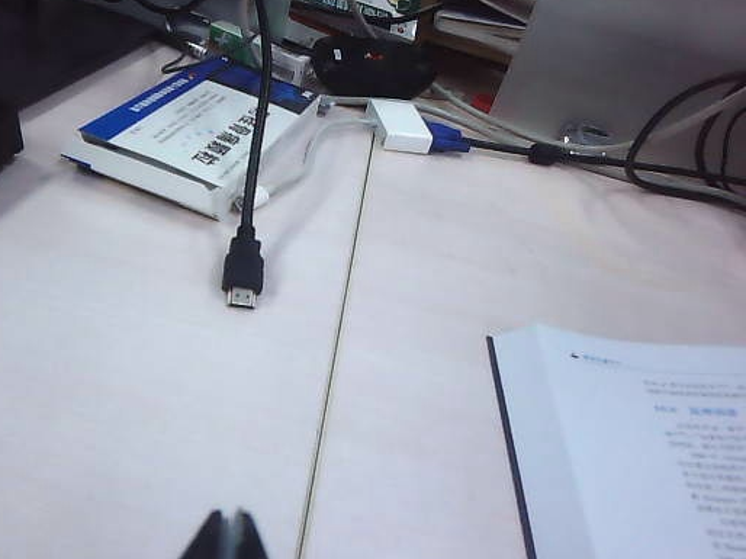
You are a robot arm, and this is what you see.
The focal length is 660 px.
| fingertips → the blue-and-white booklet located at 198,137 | 34.5 centimeters |
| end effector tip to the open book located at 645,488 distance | 24.9 centimeters |
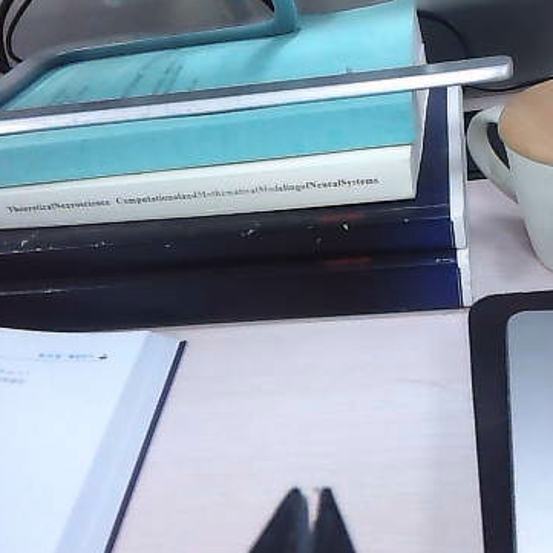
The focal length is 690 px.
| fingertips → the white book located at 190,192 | 28.9 centimeters |
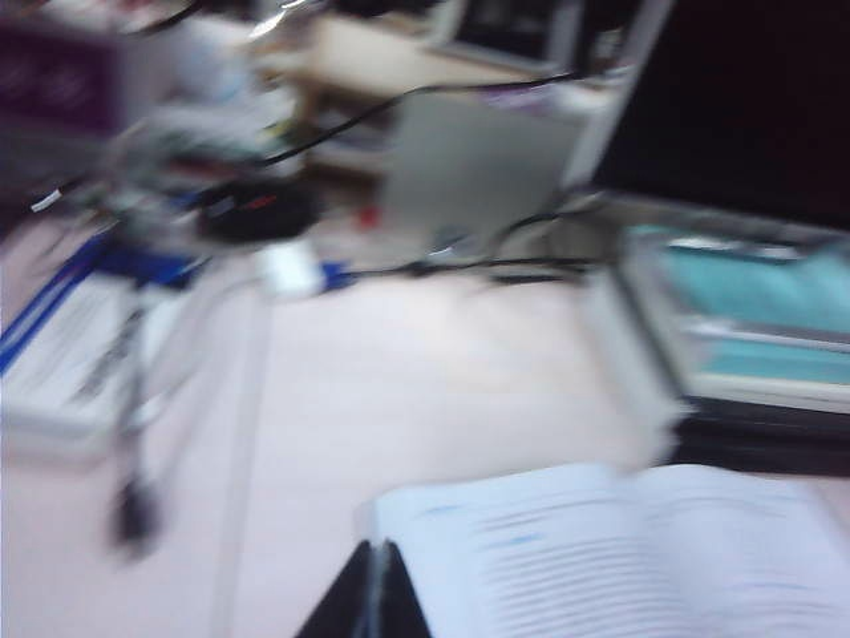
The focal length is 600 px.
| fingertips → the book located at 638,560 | 34.4 centimeters |
